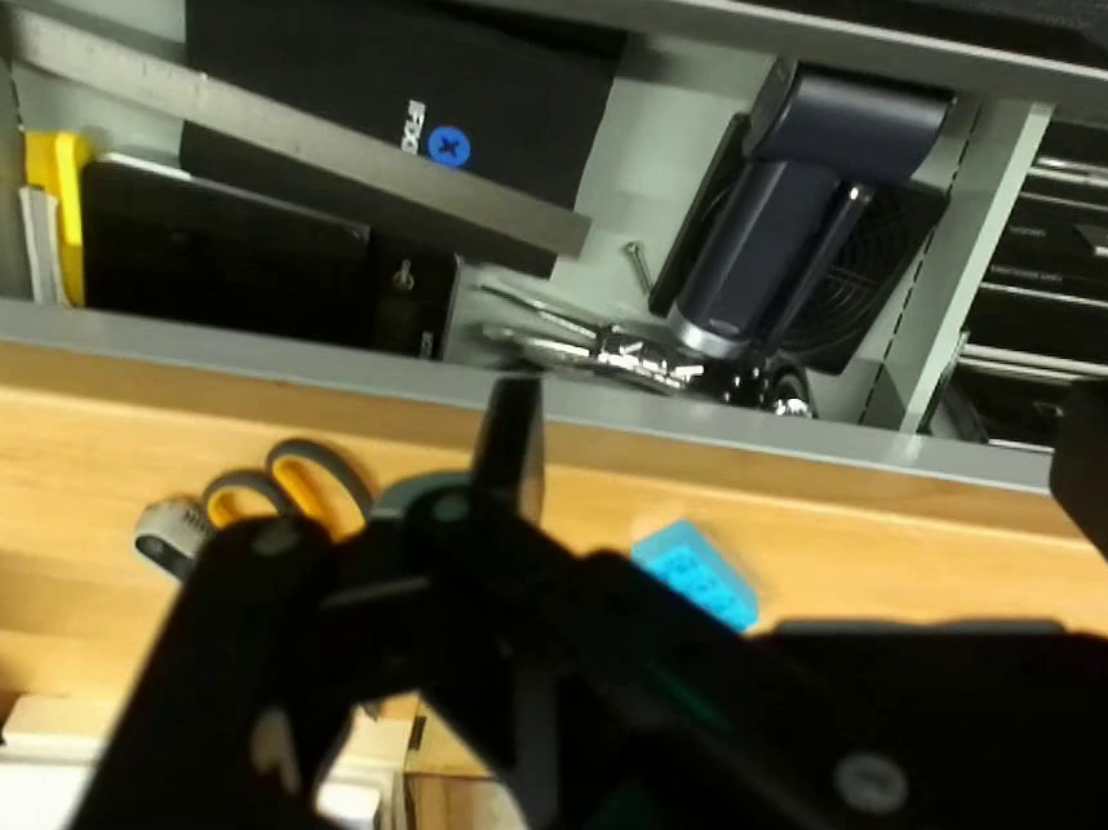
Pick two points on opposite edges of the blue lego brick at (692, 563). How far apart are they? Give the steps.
Actual span ≈ 6.7 cm
Edge pixels: (653, 536), (757, 608)
Apparent span = √((757 - 653)² + (608 - 536)²) = 126 px
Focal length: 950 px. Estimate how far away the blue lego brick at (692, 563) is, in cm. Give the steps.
Depth = focal length · actual span / apparent span = 950 · 6.7 / 126 = 50.5 cm
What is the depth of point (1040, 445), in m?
0.54
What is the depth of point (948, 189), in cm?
53.2
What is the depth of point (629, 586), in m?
0.09
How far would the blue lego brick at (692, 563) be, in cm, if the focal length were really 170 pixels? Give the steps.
Depth = focal length · actual span / apparent span = 170 · 6.7 / 126 = 9.0 cm
